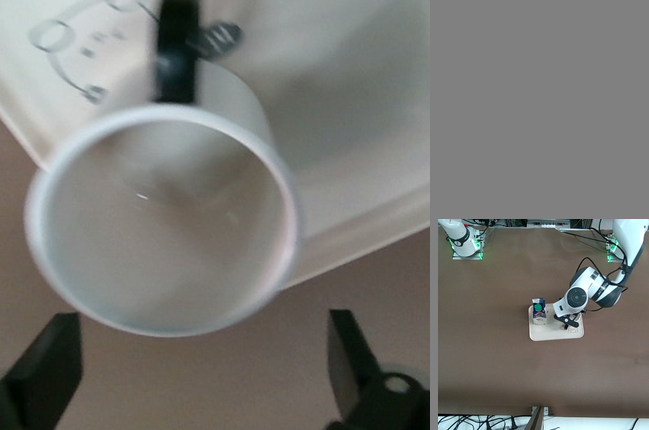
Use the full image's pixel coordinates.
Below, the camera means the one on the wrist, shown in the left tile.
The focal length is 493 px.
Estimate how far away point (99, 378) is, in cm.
31.8
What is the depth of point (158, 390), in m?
0.324
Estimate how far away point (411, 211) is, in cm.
27.2
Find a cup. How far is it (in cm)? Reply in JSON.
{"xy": [161, 224], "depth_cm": 24.4}
